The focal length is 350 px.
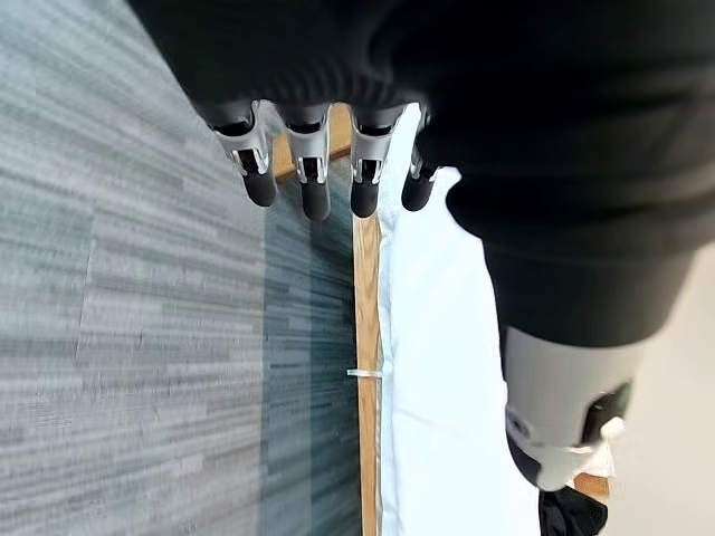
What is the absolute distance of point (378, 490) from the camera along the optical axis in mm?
678

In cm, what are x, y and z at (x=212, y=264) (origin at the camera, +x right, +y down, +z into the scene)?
(-31.2, -4.9, 71.7)

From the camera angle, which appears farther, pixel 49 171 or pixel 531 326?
pixel 49 171

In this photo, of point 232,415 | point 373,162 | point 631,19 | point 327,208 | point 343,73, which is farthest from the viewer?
point 232,415

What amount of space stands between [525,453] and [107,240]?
0.671 m

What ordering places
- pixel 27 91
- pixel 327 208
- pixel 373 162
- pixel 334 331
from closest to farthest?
1. pixel 373 162
2. pixel 327 208
3. pixel 27 91
4. pixel 334 331

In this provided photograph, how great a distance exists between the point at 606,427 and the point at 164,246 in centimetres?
71.1

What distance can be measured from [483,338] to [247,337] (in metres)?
0.489

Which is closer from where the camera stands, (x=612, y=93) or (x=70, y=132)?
(x=612, y=93)

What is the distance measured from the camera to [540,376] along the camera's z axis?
81 mm

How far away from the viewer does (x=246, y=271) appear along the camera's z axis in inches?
30.87

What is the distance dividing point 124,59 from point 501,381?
87.6 cm

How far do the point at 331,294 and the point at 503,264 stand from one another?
0.962 meters

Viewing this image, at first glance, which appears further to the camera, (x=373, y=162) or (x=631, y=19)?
(x=373, y=162)

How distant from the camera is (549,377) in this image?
79 millimetres

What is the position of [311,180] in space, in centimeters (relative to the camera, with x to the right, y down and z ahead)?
(-2.6, -5.1, 16.6)

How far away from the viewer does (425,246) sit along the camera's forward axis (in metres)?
0.677

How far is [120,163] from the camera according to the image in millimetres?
603

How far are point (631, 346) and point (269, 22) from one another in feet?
0.293

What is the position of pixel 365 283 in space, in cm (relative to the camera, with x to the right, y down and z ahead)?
(0.1, -1.1, 74.0)

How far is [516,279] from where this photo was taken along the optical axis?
70 mm

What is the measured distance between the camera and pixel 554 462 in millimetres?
96

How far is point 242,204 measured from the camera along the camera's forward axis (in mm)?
799
